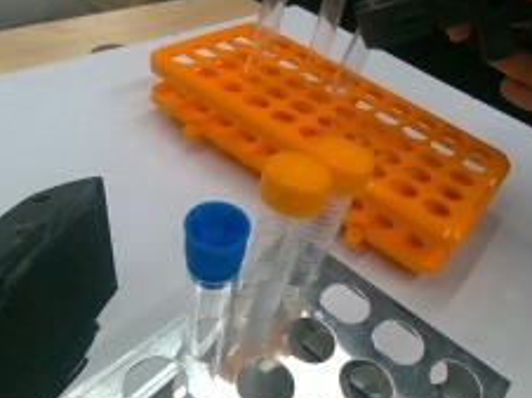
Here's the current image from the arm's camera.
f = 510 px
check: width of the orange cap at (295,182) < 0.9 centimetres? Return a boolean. False
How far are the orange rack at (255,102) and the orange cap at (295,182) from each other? 20.6 centimetres
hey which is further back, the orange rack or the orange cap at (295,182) The orange rack
